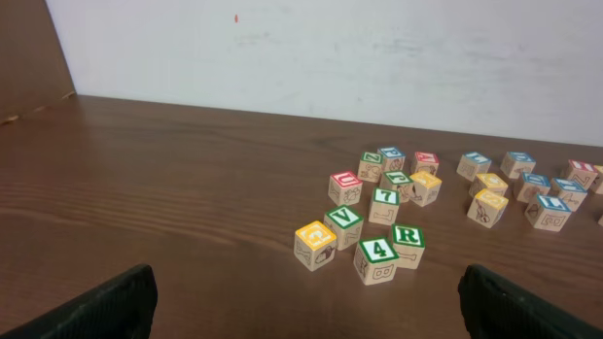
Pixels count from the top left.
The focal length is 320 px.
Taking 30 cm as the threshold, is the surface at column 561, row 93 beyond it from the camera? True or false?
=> true
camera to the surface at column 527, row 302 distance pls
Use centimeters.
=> 6.6
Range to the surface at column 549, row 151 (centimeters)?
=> 55.5
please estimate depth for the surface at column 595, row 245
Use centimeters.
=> 35.2
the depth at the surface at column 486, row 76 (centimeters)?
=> 54.4
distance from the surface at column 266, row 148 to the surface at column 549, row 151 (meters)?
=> 0.505
